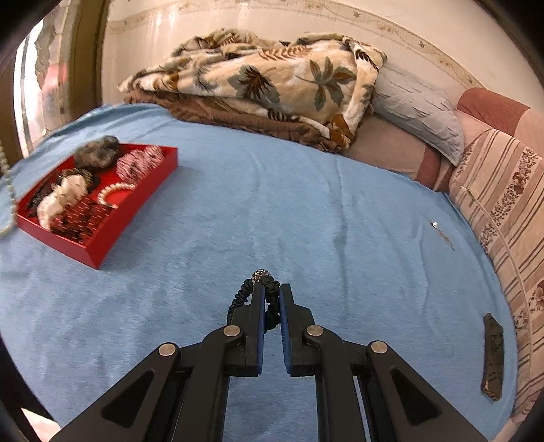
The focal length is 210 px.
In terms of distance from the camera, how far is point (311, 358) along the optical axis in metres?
0.069

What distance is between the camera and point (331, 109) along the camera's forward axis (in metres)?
0.468

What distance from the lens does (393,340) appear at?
17.2cm

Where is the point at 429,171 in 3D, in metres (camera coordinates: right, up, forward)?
(0.533, 0.210, 0.518)

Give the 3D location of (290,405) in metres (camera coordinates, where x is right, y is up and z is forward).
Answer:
(0.017, -0.131, 0.121)

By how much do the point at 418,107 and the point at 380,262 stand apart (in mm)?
510

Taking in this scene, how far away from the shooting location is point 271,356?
15.1 cm

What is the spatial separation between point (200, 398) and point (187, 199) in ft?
0.873

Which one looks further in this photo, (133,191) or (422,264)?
(422,264)

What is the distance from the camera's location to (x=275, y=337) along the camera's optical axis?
164 millimetres

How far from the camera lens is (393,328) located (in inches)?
7.18

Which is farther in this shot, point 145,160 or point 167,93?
point 167,93

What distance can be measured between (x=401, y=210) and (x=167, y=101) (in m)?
0.740

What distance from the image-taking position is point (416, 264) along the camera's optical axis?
261mm

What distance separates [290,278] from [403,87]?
0.647 metres

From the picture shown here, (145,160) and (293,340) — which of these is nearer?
(293,340)

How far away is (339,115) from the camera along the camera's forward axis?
18.76 inches

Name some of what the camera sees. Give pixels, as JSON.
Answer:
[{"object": "dark hair tie", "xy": [261, 277]}]
